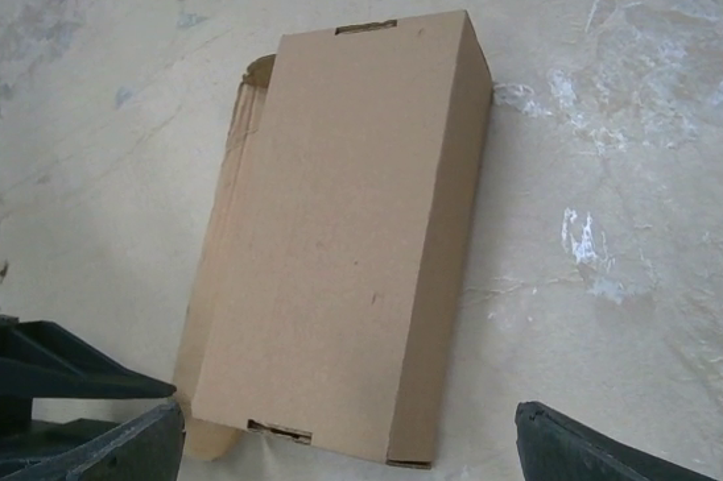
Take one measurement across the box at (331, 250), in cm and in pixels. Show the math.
Physical size ≈ 17.9 cm
Edges: (301, 441), (367, 24)
Apparent size = √((367 - 301)² + (441 - 24)²) = 422 px
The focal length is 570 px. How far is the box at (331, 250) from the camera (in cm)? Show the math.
Distance = focal length · physical size / apparent size = 570 · 17.9 / 422 = 24.2 cm
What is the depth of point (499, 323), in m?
0.24
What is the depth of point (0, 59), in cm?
49.9
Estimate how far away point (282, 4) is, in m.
0.35
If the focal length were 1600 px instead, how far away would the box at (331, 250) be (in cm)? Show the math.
Distance = focal length · physical size / apparent size = 1600 · 17.9 / 422 = 67.9 cm
